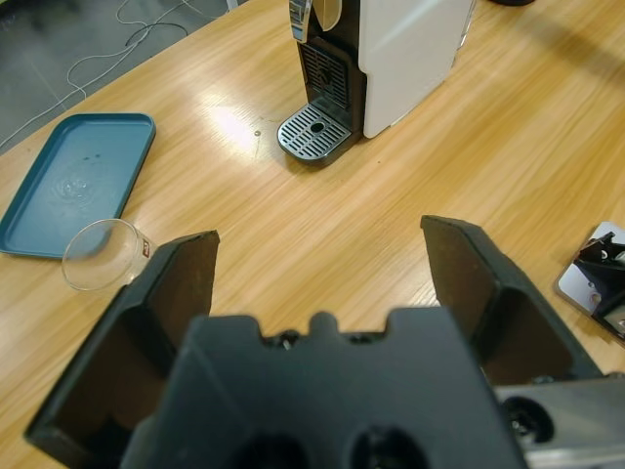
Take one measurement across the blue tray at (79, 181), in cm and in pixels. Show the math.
Physical size ≈ 23.8 cm
Edge pixels: (39, 256), (117, 113)
Size in the image = √((117 − 39)² + (256 − 113)²) = 163 px
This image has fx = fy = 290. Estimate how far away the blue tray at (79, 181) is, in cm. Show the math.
Depth = focal length × physical size ÷ size in the image = 290 × 23.8 ÷ 163 = 42.3 cm
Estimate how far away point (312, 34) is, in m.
0.28
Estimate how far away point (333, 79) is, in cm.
32.5
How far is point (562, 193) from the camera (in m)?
0.34
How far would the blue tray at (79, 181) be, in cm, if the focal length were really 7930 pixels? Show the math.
Depth = focal length × physical size ÷ size in the image = 7930 × 23.8 ÷ 163 = 1157.9 cm
